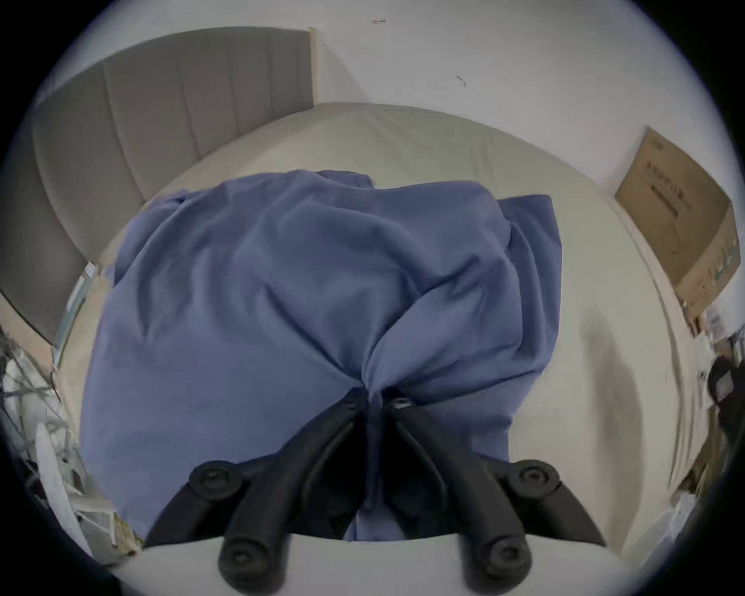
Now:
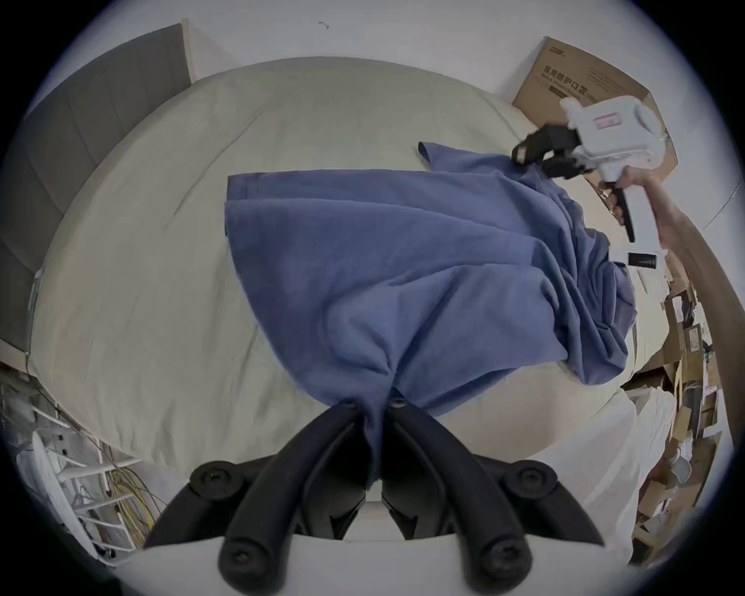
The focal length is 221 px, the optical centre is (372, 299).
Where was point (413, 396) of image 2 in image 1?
moved
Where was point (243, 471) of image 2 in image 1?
on the gripper
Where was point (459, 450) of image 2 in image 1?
on the gripper
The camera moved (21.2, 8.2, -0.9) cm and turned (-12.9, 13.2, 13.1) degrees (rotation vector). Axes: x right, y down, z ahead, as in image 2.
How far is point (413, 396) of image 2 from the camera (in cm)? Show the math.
In image 1: it moved, so can't triangulate
Estimated depth ≈ 11.6 cm
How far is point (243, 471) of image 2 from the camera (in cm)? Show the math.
In image 1: it moves with the camera, so can't triangulate
Estimated depth ≈ 4.7 cm
